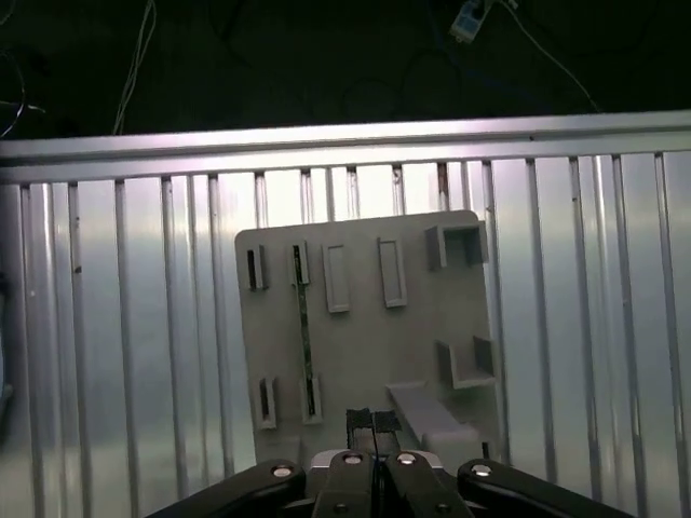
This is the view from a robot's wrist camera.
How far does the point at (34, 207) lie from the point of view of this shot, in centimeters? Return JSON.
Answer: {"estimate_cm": 36}
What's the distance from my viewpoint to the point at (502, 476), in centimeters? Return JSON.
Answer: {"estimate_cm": 11}
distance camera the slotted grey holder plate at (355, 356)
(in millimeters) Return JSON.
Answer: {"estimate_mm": 359}
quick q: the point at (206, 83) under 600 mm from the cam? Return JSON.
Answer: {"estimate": false}
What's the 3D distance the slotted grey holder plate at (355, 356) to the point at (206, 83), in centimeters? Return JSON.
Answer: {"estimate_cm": 110}
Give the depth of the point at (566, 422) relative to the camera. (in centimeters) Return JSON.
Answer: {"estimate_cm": 37}
